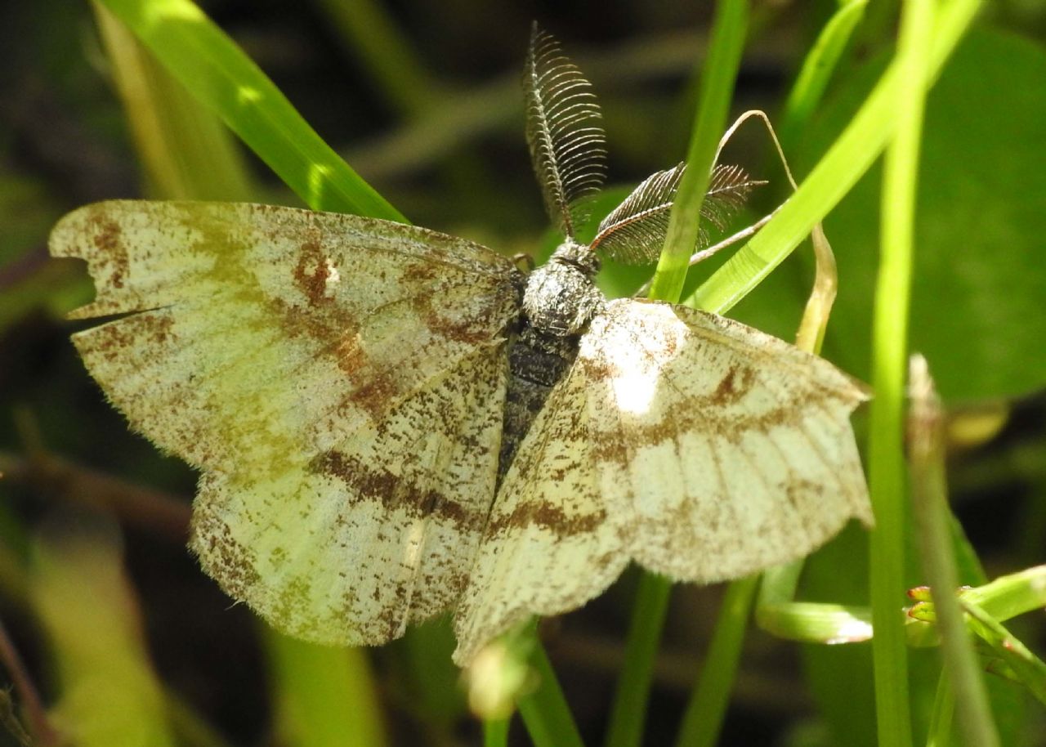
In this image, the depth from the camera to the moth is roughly 7cm.
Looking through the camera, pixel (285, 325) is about 7cm away.
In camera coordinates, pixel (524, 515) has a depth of 6cm.
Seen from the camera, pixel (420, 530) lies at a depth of 7cm.
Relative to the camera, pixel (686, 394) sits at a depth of 6cm.
